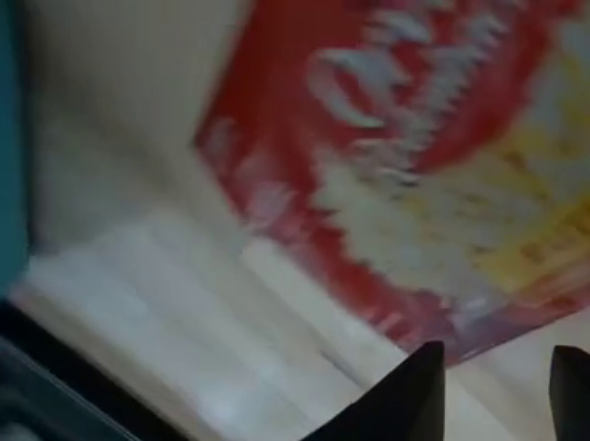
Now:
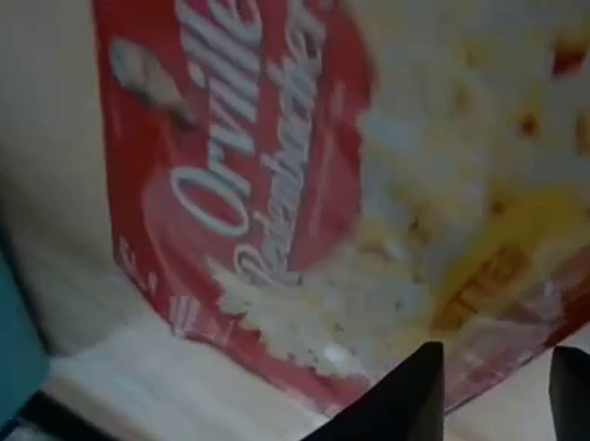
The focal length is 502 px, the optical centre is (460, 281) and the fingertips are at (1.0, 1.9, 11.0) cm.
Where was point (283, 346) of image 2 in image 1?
[363, 250]
